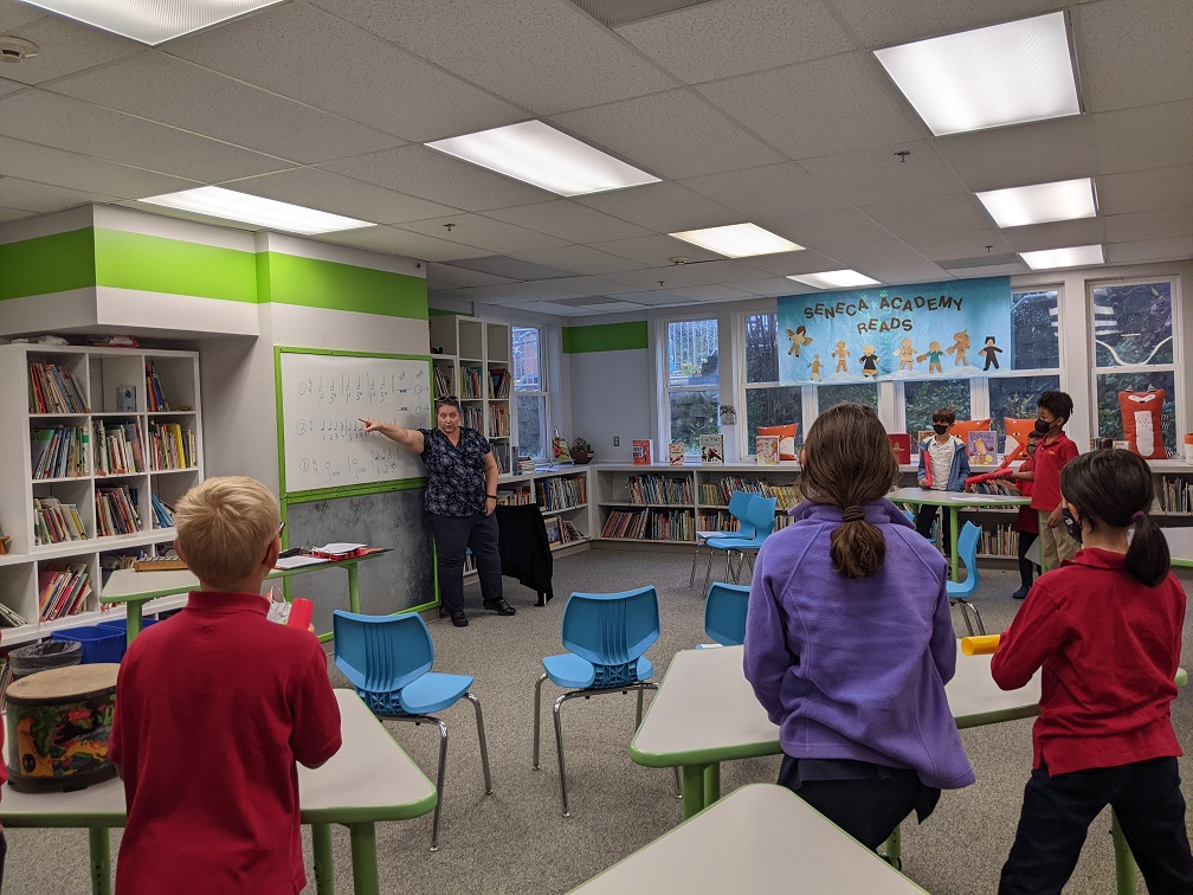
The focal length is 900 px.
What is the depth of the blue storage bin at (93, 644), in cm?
447.7
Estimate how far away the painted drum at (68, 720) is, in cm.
183.0
